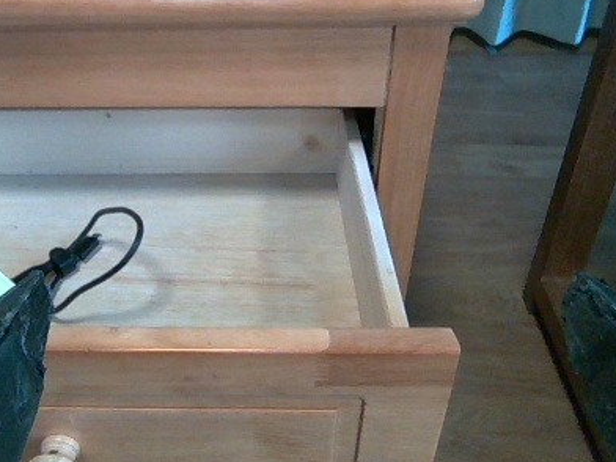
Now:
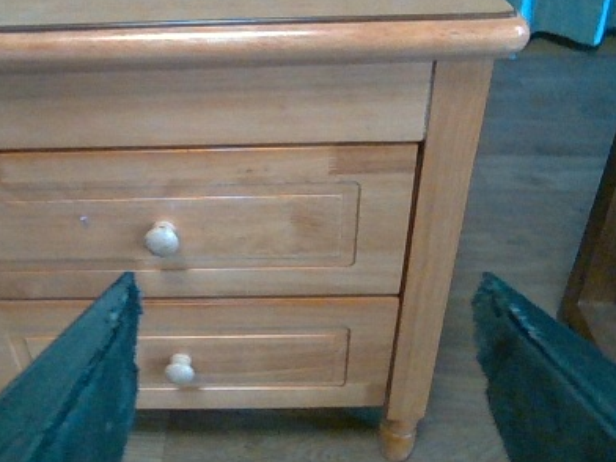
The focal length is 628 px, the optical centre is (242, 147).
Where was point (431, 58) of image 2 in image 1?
[390, 23]
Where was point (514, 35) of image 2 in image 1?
[469, 1]
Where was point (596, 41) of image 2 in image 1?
[577, 41]
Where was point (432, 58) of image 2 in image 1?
[391, 23]
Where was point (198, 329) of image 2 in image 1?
hidden
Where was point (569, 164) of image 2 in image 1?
[545, 156]
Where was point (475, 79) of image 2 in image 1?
[433, 45]
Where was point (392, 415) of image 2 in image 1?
hidden
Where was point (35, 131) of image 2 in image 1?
[8, 89]
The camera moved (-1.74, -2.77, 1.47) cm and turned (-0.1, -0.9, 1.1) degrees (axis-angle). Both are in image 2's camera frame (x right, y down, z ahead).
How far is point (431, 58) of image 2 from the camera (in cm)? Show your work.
In image 1: (390, 23)
Lens distortion: small
With the camera's turn undone = (390, 23) rotated by (0.1, 0.9, -1.1) degrees = (398, 18)
Parallax in y = 18 - 58 = -40 px
Pixels from centre = 18 - 147 = -129 px
Depth = (focal length * move down - pixels from centre * move ahead) / parallax = (628 * (-2.77) - (-129) * 1.47) / (-40) = (-1739.56 - (-189.63)) / (-40) = -1549.93 / (-40) = 38.7 cm
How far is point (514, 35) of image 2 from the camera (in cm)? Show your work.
In image 1: (469, 1)
Lens distortion: small
With the camera's turn undone = (469, 1) rotated by (0.1, 0.9, -1.1) degrees = (477, -5)
Parallax in y = -5 - 35 = -40 px
Pixels from centre = -5 - 147 = -152 px
Depth = (focal length * move down - pixels from centre * move ahead) / parallax = (628 * (-2.77) - (-152) * 1.47) / (-40) = (-1739.56 - (-223.44)) / (-40) = -1516.12 / (-40) = 37.9 cm
